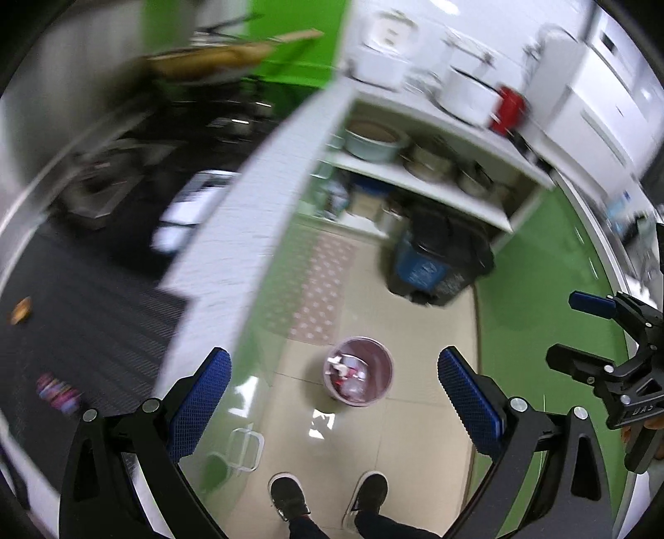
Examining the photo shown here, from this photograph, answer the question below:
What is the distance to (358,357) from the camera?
0.865 m

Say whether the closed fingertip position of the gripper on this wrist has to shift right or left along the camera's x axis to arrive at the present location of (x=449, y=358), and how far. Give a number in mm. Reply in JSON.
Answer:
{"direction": "right", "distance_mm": 49}

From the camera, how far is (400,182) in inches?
39.55

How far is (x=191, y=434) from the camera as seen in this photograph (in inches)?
2.61

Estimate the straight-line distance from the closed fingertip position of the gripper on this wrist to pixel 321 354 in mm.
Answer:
896

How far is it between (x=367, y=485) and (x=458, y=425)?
484mm

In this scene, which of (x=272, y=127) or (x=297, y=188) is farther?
(x=272, y=127)

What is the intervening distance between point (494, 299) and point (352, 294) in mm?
712

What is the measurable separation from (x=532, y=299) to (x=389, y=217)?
758 millimetres

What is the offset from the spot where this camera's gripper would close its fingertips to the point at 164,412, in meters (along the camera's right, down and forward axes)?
(-0.055, 0.008, -0.070)

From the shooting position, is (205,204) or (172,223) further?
(205,204)

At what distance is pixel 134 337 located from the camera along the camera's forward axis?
0.602ft

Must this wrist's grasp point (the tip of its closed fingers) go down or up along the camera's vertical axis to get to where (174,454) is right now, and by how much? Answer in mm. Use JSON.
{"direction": "down", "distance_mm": 19}

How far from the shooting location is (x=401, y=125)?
1.042 metres

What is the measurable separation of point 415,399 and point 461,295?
0.640 meters

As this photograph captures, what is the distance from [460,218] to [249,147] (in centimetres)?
98.9

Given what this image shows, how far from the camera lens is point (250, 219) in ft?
0.926

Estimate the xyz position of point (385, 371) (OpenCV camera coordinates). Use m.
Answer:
(0.158, 0.280, 0.750)

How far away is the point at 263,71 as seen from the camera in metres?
0.648

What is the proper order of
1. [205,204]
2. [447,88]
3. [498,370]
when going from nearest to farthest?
[205,204], [447,88], [498,370]

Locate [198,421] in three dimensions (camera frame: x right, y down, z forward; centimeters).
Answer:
(-4.9, 5.1, 7.3)

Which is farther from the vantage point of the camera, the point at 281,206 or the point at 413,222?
the point at 413,222

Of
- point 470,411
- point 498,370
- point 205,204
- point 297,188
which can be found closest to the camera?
point 470,411

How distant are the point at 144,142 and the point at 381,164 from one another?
94.5 centimetres

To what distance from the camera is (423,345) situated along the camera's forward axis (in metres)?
1.084

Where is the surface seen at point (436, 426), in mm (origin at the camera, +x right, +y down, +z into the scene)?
(431, 614, 889)

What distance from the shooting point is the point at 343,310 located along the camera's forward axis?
1.110 meters
